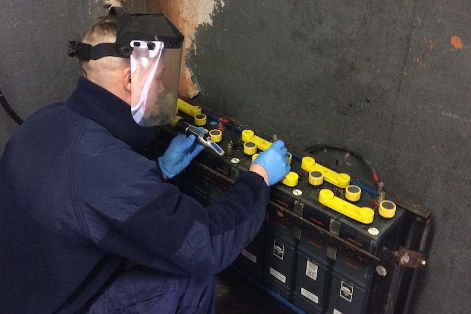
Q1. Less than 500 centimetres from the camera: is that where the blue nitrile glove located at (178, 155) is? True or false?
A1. True

